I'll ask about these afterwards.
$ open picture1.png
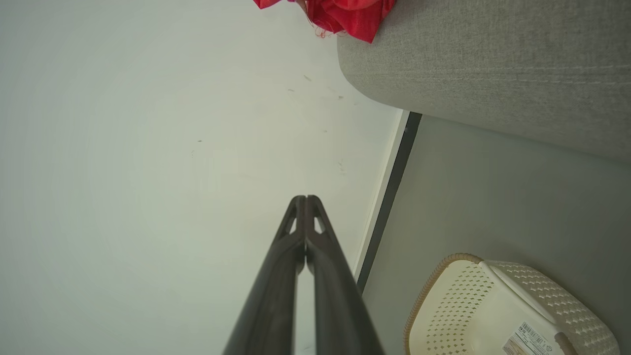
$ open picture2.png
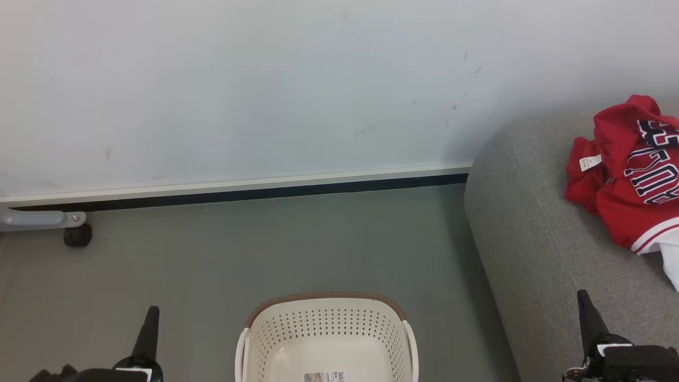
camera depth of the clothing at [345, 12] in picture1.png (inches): 10
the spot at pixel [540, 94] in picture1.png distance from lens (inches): 6
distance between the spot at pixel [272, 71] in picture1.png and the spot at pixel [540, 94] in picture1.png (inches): 21
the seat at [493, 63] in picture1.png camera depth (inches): 6
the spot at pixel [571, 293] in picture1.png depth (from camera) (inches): 13
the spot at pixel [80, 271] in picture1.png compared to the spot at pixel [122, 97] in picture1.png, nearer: spot at pixel [122, 97] in picture1.png
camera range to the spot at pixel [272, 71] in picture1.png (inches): 22
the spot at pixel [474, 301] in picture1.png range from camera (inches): 19
